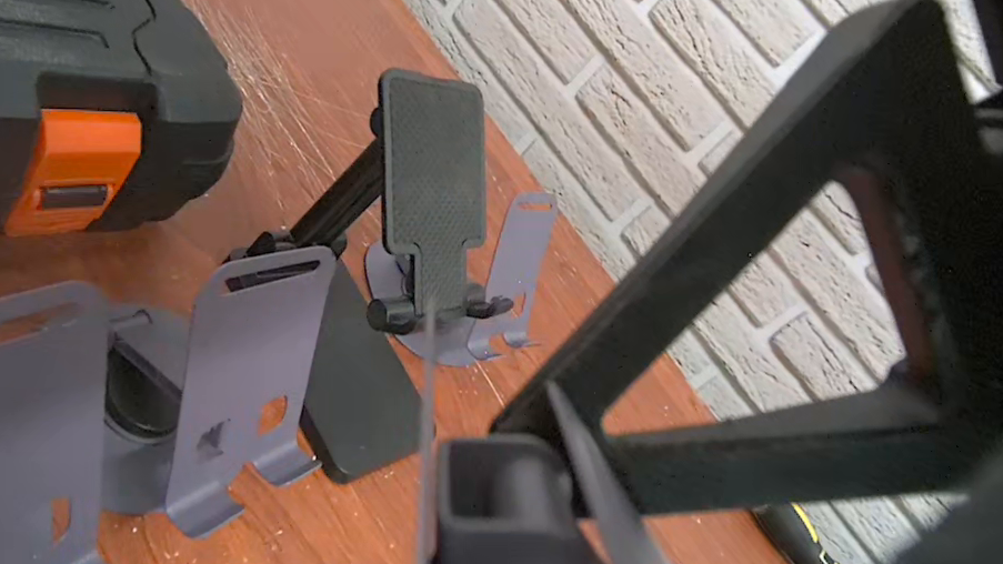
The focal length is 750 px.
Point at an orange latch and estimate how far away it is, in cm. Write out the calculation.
Location: (87, 152)
Edges: (32, 161), (118, 189)
Size in the image = sqrt((118 - 32)**2 + (189 - 161)**2) = 90 px
True size ~ 3.2 cm
Distance = focal length * true size / size in the image = 750 * 3.2 / 90 = 26.7 cm
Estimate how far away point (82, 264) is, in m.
0.30
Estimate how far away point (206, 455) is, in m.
0.24
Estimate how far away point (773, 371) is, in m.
0.64
